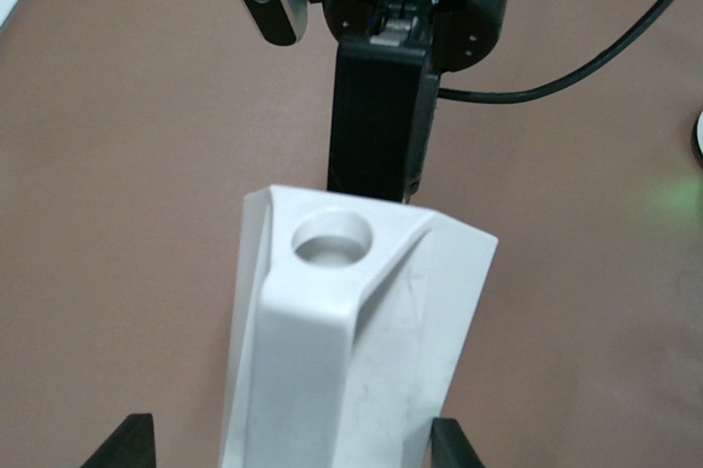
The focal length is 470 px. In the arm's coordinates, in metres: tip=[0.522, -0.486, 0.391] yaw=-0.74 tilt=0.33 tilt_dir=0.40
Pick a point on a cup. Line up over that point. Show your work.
Cup: at (340, 395)
Spot straight below the gripper: (291, 443)
Gap right in the image: about 0.009 m
Gap up in the image: about 0.019 m
Image right, in the arm's axes = (cos(yaw), sin(yaw)) = (cos(-0.74), sin(-0.74)) = (0.738, -0.674)
Image up, in the arm's axes = (-sin(yaw), cos(yaw)) = (0.674, 0.738)
Move = gap right * image right + gap up * image up = 0.009 * (0.738, -0.674) + 0.019 * (0.674, 0.738) = (0.019, 0.008) m
Target = tip + move = (0.522, -0.486) + (0.019, 0.008) = (0.541, -0.478) m
Length of the move = sqrt(0.019^2 + 0.008^2) = 0.021 m
Lined up before moving (within 0.02 m)? 0.021 >= 0.02, so no
